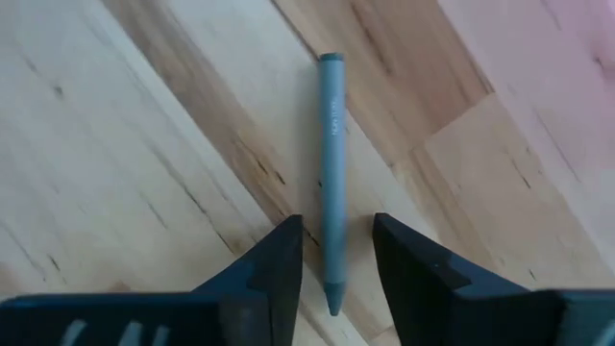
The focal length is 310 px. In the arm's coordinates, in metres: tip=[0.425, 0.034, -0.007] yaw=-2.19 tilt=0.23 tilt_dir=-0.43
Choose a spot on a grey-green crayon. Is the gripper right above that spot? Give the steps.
Grey-green crayon: pixel (331, 164)
Where the gripper would land: (343, 227)
Error right in the picture ≈ -0.005 m
Error up in the picture ≈ 0.022 m
Picture right, in the arm's axes = (cos(yaw), sin(yaw)) = (cos(-2.19), sin(-2.19)) = (-0.580, -0.814)
Picture up, in the arm's axes = (-sin(yaw), cos(yaw)) = (0.814, -0.580)
Move = error right × picture right + error up × picture up = -0.005 × (-0.580, -0.814) + 0.022 × (0.814, -0.580) = (0.021, -0.009) m
Target = tip + move = (0.425, 0.034) + (0.021, -0.009) = (0.446, 0.025) m
Distance to move = √(0.021² + (-0.009)²) = 0.023 m
Lined up (within 0.02 m)? 0.023 ≥ 0.02, so no
